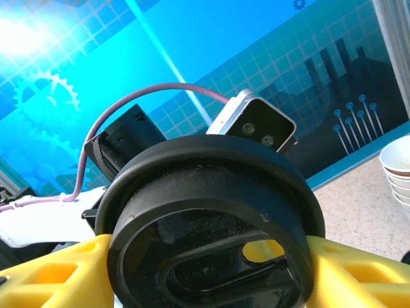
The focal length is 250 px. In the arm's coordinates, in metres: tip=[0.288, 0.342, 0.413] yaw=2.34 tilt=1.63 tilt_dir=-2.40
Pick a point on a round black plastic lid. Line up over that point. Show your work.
Round black plastic lid: pixel (205, 192)
Where the gripper would land: (209, 249)
Error right in the picture ≈ 0.015 m
Error up in the picture ≈ -0.013 m, ignoring height (the point only appears above the landing spot because of the viewpoint)
Picture right, in the arm's axes = (cos(yaw), sin(yaw)) = (cos(2.34), sin(2.34)) = (-0.696, 0.718)
Picture up, in the arm's axes = (-sin(yaw), cos(yaw)) = (-0.718, -0.696)
Move = error right · picture right + error up · picture up = 0.015 · (-0.696, 0.718) + (-0.013) · (-0.718, -0.696) = (-0.001, 0.020) m
Goal = tip + move = (0.288, 0.342) + (-0.001, 0.020) = (0.287, 0.362) m
Distance to move = √((-0.001)² + 0.020²) = 0.02002 m
Lined up already (within 0.02 m)? 0.02002 ≥ 0.02, so no
